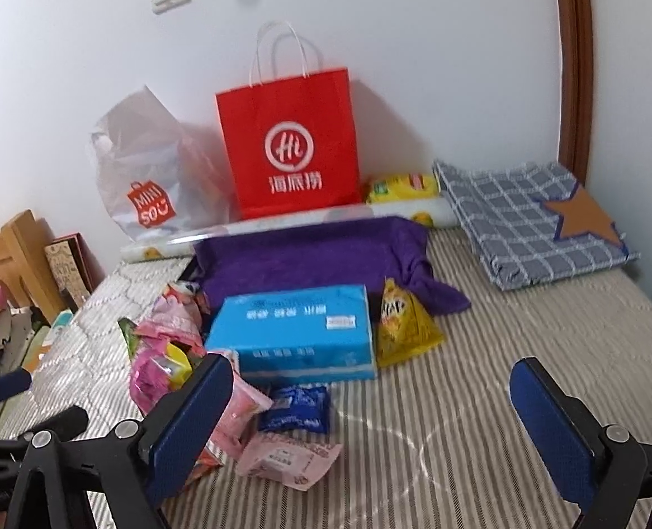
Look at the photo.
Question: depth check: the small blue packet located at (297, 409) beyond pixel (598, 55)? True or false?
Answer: false

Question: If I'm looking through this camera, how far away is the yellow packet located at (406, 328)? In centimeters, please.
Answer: 31.0 cm

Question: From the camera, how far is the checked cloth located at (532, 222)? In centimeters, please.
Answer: 46.1 cm

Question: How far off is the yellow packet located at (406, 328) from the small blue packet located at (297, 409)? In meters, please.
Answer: 0.124 m

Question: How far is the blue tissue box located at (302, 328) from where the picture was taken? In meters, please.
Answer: 0.302 m

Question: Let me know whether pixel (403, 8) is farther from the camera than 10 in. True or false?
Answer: true

